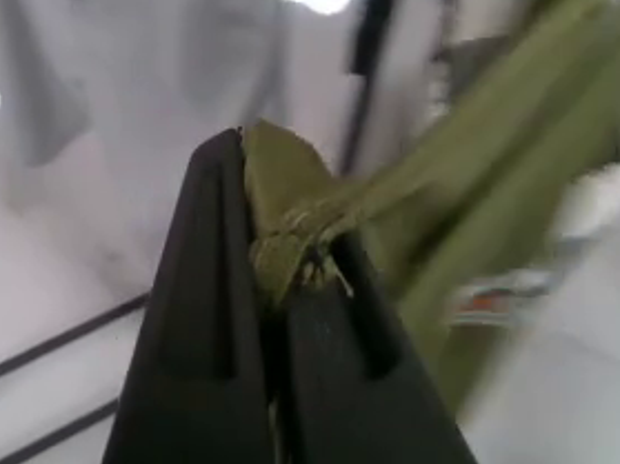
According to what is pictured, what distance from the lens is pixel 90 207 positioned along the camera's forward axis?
1.325 metres

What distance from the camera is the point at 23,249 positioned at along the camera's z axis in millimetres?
1250

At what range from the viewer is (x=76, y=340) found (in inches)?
46.05

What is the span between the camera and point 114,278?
124.8 cm

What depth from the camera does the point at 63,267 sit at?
1242 millimetres

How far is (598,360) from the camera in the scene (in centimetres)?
130.6
